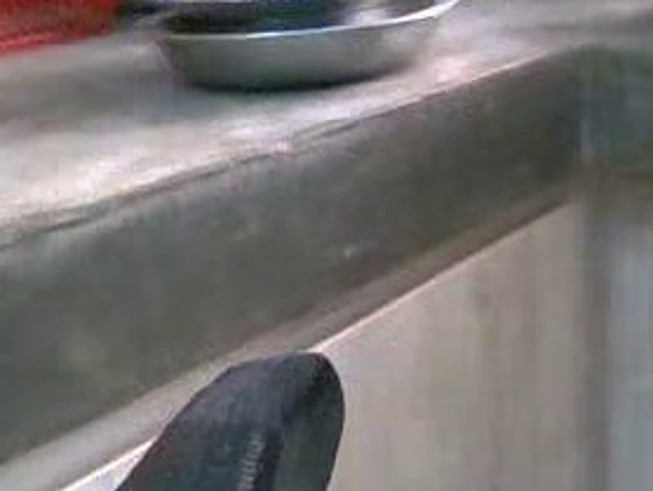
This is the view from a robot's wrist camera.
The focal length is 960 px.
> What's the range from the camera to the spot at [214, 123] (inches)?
16.3 in
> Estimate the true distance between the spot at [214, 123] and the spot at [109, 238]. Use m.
0.105 m
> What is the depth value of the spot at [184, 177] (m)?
0.347 m
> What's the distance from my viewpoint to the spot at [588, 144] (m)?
0.520 m
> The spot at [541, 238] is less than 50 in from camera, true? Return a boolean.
true
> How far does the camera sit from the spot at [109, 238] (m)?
0.324 m
